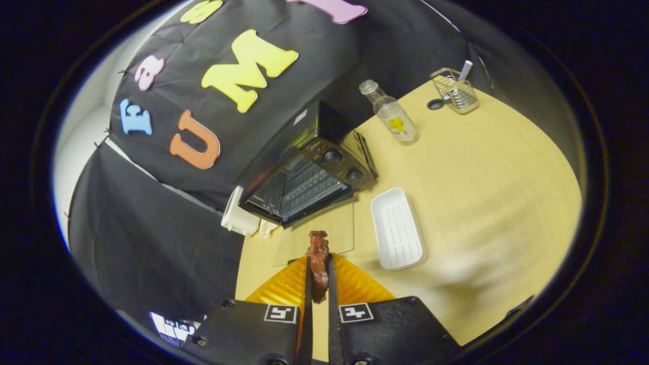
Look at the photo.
How far away does point (245,60) sit from the point where this was shot, in centimeters? -> 46.5cm
Length of the straight line joining point (245,60) and the white tray located at (398,230), in centimeters? -> 77.7cm
which of point (241,232) and point (427,277) does the camera see from farther away -> point (241,232)
Is distance camera to the white tray located at (398,230) smaller than 13cm? Answer yes or no. -> no
the depth at point (355,91), in centimeters? -> 57.4cm
What is the distance between point (241,232) and point (253,123), measured point to point, in centimeters? -> 54.5cm
